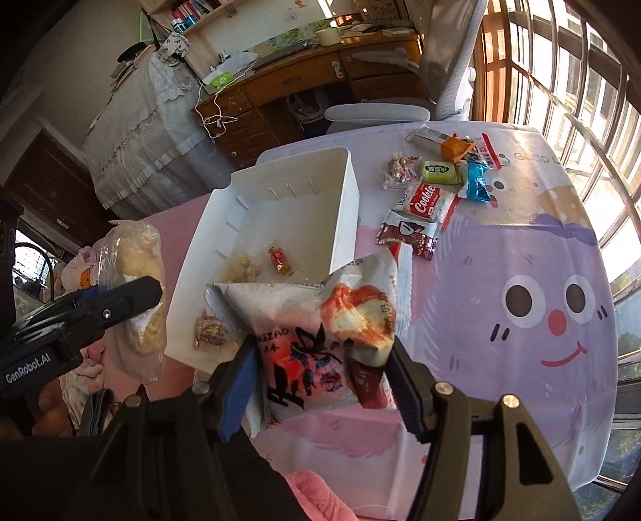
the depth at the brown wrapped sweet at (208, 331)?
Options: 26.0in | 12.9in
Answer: 12.9in
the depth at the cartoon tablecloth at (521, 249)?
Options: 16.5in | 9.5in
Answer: 9.5in
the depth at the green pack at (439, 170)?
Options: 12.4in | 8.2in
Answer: 12.4in
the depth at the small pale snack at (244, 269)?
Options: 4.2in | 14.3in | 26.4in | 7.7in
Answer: 14.3in
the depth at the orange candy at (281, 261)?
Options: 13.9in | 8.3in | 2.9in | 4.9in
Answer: 13.9in
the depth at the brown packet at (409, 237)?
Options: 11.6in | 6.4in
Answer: 11.6in
